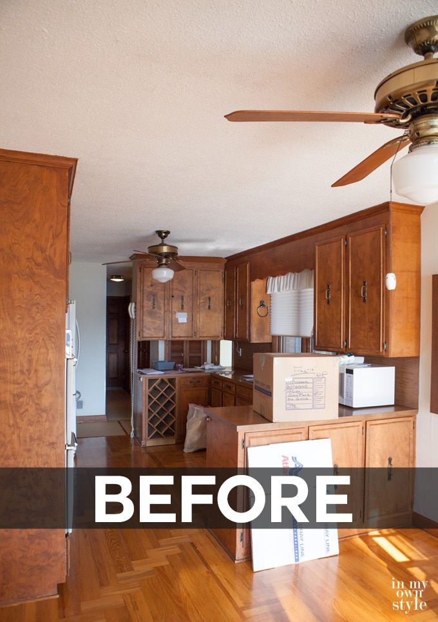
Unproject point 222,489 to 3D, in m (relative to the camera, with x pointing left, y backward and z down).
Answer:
(-0.02, -3.10, 1.22)

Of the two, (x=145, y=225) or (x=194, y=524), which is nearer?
(x=194, y=524)

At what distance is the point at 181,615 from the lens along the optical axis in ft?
7.80

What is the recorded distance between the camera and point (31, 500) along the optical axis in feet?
8.04

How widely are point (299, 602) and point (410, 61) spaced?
263cm

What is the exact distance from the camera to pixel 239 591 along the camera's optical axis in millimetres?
2588

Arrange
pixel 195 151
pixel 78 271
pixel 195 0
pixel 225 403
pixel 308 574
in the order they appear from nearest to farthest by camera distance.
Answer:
pixel 195 0
pixel 195 151
pixel 308 574
pixel 225 403
pixel 78 271

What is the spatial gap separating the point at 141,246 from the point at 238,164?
2981 mm

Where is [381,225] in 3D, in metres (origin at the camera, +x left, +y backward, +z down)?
(-1.21, -3.37, -0.64)

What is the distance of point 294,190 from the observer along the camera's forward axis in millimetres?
3020

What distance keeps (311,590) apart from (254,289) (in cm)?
348

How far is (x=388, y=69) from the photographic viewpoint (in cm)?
154

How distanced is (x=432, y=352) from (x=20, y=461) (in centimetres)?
281

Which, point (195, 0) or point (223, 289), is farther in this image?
point (223, 289)

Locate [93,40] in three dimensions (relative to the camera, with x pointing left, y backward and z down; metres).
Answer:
(0.39, -1.40, -0.84)

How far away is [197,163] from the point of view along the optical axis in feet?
8.19

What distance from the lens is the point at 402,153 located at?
91.0 inches

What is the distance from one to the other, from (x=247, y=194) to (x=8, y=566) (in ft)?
8.62

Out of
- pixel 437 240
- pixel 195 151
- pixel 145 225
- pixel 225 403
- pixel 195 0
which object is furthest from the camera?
pixel 225 403

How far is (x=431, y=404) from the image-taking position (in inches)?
130

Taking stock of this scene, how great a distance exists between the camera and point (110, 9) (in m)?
1.26

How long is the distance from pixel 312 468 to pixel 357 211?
6.47 feet

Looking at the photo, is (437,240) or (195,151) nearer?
(195,151)
